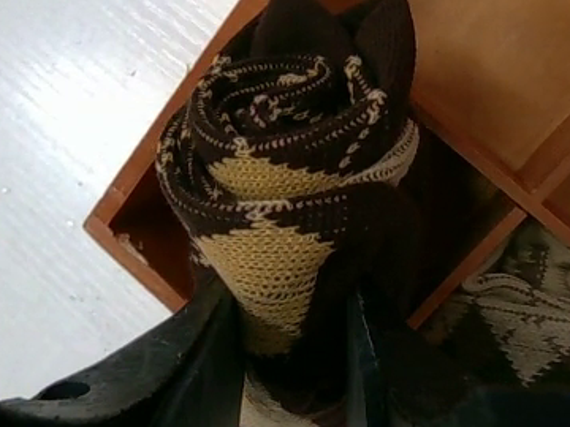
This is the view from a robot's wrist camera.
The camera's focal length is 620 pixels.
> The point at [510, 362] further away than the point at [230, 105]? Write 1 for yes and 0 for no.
1
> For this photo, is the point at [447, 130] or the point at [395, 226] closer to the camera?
point at [395, 226]
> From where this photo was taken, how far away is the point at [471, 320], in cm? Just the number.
15.5
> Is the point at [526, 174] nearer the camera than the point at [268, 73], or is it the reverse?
point at [268, 73]
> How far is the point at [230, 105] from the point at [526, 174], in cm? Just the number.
9.7
